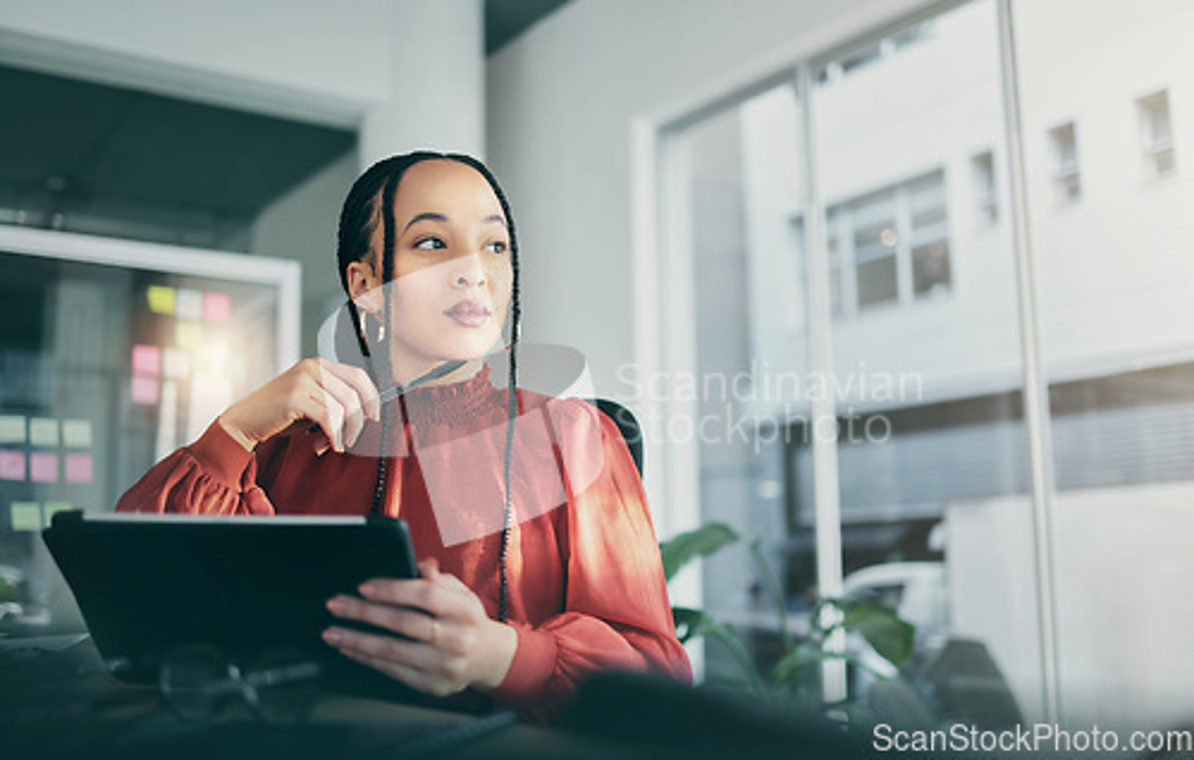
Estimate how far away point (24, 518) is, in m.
2.843
